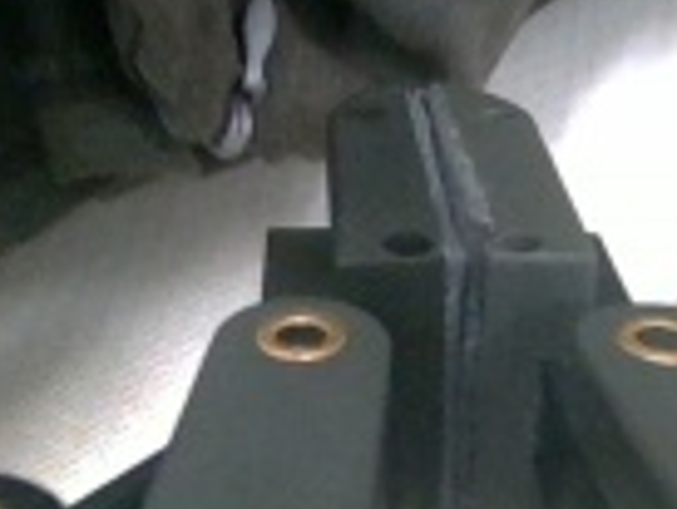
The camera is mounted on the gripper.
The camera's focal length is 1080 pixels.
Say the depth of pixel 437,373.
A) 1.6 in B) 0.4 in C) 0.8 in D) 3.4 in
D)
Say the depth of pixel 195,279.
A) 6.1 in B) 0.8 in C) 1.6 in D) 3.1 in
A)
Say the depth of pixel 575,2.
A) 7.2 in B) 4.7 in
A)
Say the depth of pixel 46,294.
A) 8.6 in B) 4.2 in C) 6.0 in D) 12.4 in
C)
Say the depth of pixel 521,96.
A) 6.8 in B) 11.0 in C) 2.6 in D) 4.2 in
A)
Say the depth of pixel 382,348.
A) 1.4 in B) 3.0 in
B)
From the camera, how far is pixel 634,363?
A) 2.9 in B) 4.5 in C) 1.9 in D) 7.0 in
A)
